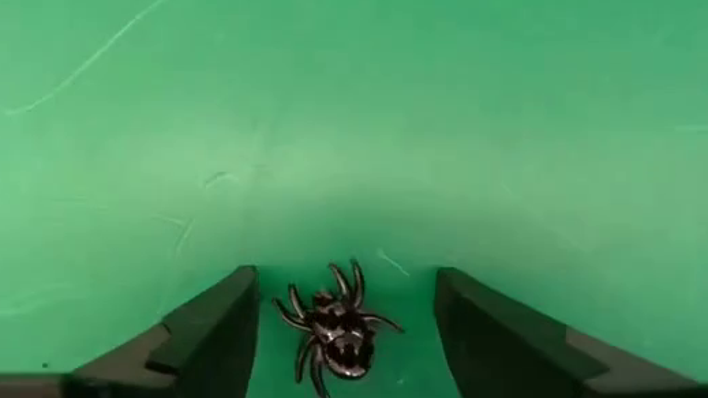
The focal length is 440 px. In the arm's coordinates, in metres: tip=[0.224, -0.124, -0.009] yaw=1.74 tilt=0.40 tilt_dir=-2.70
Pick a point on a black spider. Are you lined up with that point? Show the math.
Black spider: pixel (334, 335)
Going straight down, the gripper lands at: (352, 286)
Gap right in the picture ≈ -0.004 m
Gap up in the picture ≈ -0.011 m
Picture right, in the arm's axes = (cos(yaw), sin(yaw)) = (cos(1.74), sin(1.74)) = (-0.168, 0.986)
Picture up, in the arm's axes = (-sin(yaw), cos(yaw)) = (-0.986, -0.168)
Move = gap right * picture right + gap up * picture up = -0.004 * (-0.168, 0.986) + (-0.011) * (-0.986, -0.168) = (0.012, -0.002) m
New position = tip + move = (0.224, -0.124) + (0.012, -0.002) = (0.236, -0.126) m
Distance to move = sqrt(0.012^2 + (-0.002)^2) = 0.012 m
Lined up (within 0.02 m)? 0.012 < 0.02, so yes
